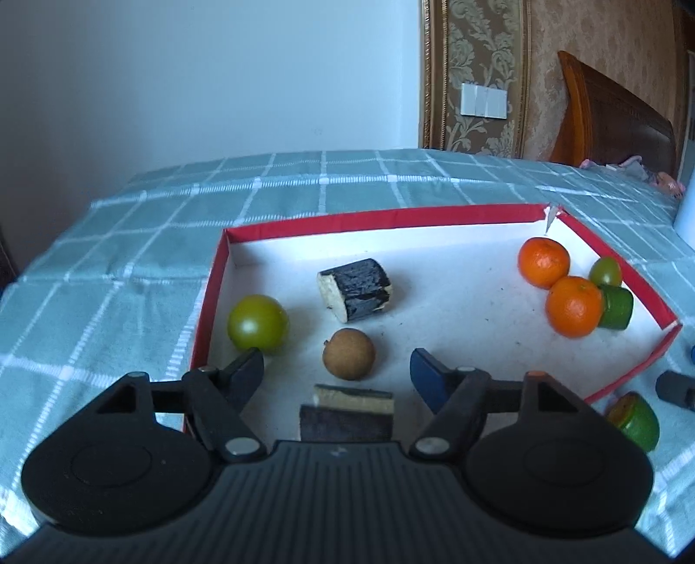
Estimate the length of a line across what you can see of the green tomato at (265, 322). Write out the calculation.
Real span ~ 3.2 cm
Opposite edges: (227, 321), (289, 324)
Span in pixels = sqrt((289 - 227)**2 + (324 - 321)**2) = 62 px
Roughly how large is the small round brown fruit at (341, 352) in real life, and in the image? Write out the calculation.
Real span ~ 2.5 cm
Opposite edges: (323, 350), (374, 358)
Span in pixels = sqrt((374 - 323)**2 + (358 - 350)**2) = 52 px
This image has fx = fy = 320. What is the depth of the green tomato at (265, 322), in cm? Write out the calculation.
Distance from the camera = focal length * real span / span in pixels = 320 * 3.2 / 62 = 16.5 cm
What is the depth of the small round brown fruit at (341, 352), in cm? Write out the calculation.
Distance from the camera = focal length * real span / span in pixels = 320 * 2.5 / 52 = 15.4 cm
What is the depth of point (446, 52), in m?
0.612
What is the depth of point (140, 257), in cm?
26.5
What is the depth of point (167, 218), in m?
0.337
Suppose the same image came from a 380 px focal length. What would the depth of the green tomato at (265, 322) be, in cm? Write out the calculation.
Distance from the camera = focal length * real span / span in pixels = 380 * 3.2 / 62 = 19.6 cm
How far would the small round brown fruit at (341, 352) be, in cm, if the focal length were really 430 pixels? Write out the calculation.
Distance from the camera = focal length * real span / span in pixels = 430 * 2.5 / 52 = 20.7 cm
